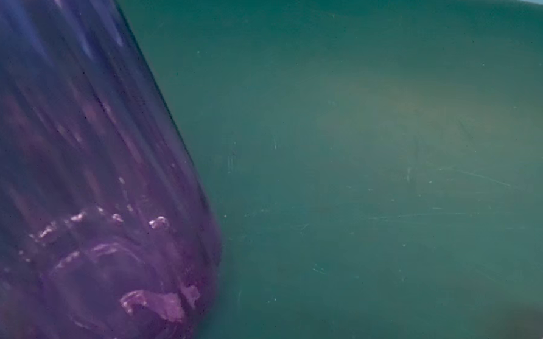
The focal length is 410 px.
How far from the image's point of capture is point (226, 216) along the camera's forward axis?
20.7 centimetres

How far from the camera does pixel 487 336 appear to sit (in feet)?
0.526

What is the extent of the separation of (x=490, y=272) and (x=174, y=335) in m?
0.145

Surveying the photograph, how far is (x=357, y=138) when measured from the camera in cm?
24.2

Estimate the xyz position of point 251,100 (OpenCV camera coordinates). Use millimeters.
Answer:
(-10, -37, 265)

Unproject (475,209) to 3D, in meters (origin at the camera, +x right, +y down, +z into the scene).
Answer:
(0.109, 0.020, 0.205)

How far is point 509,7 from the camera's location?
0.341m

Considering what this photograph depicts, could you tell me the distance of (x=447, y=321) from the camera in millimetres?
166

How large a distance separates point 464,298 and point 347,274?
5.5 cm

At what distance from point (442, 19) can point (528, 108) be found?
0.345 ft

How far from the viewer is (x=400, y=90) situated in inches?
10.64

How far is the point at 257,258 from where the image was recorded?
19.1 cm

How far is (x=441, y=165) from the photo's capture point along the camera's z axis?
0.744ft

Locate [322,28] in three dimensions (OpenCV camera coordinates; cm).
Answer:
(4.0, -9.4, 31.6)

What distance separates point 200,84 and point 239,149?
5.9 centimetres

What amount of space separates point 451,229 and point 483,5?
0.754ft

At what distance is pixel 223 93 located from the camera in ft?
0.881

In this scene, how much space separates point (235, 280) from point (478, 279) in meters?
0.114
